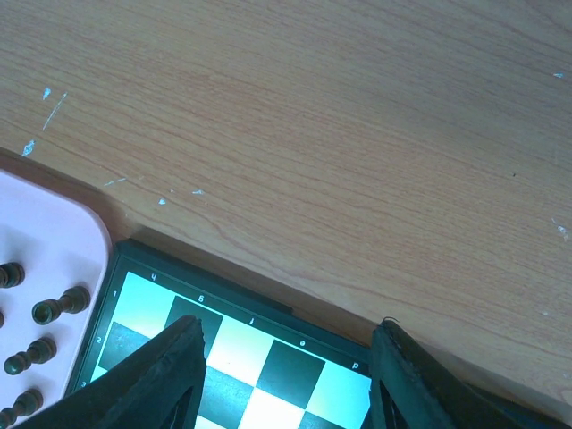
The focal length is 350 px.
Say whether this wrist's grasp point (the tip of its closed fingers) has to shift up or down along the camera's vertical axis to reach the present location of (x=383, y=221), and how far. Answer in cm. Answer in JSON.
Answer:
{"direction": "up", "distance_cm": 3.0}

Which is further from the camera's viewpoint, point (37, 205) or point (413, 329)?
point (37, 205)

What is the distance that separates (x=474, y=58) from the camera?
0.192 meters

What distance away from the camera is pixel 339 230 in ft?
0.678

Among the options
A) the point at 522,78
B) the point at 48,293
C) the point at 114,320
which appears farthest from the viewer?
the point at 48,293

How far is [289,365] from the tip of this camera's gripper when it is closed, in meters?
0.115

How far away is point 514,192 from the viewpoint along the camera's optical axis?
0.193 meters

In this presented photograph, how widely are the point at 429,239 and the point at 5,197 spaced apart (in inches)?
10.76

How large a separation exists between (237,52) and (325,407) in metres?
0.213

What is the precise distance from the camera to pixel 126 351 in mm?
211

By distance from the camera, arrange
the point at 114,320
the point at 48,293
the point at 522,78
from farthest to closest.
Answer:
the point at 48,293, the point at 114,320, the point at 522,78

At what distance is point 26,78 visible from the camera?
22.9 centimetres

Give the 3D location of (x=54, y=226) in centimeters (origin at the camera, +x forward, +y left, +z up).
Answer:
(22.8, 15.2, -0.8)

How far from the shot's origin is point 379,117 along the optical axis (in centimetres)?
20.0

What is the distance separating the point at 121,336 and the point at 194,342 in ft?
0.515

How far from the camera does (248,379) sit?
0.661 feet

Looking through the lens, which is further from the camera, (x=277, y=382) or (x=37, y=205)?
(x=37, y=205)

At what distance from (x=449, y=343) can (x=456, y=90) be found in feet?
0.473

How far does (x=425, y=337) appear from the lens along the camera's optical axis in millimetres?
203

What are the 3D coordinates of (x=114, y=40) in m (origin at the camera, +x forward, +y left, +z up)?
(0.219, 0.108, 0.109)

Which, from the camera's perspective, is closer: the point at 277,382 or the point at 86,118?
the point at 277,382

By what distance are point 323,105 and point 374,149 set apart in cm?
3.9

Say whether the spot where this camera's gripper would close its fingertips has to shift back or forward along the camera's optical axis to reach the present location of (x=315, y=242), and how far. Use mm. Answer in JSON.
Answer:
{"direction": "forward", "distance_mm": 114}

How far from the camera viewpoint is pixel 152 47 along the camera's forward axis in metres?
0.216

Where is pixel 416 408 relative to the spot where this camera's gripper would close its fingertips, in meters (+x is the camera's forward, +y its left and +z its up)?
(-0.034, -0.022, -0.001)

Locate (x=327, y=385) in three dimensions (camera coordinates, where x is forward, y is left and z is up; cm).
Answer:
(19.5, -2.3, -9.6)

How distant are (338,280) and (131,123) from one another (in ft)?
0.529
